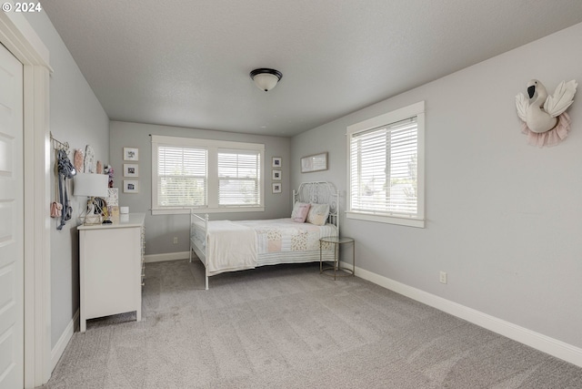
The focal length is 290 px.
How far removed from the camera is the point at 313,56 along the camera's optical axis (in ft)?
8.34

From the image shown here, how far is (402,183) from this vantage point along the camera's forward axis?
3498 mm

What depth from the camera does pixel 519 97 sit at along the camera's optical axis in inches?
91.3

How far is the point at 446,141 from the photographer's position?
2.97 meters

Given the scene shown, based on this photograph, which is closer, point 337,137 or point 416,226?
point 416,226

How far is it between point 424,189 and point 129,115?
4229mm

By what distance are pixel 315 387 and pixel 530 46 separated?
2.96 metres

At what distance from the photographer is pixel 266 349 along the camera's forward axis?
224 cm

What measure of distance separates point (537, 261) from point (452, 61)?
1.81 metres

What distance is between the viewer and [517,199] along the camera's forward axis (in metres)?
2.41

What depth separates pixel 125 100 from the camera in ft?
12.2

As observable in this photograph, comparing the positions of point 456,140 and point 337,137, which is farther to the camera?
point 337,137

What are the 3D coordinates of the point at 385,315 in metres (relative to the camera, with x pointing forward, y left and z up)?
(2.85, -0.91, -1.17)

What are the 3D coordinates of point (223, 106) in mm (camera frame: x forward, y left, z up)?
(3928, 905, 1179)

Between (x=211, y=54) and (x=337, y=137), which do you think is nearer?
(x=211, y=54)

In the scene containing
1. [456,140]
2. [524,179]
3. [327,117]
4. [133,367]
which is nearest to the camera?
[133,367]

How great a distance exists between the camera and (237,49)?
7.91 feet

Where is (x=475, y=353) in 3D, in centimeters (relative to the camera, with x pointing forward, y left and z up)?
(218, -137, -118)

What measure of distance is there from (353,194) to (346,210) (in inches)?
11.2

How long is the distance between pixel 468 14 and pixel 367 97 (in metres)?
1.68

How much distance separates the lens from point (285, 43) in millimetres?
2309

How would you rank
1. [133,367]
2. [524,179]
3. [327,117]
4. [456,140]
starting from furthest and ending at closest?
[327,117] → [456,140] → [524,179] → [133,367]

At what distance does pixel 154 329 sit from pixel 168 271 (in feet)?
6.38
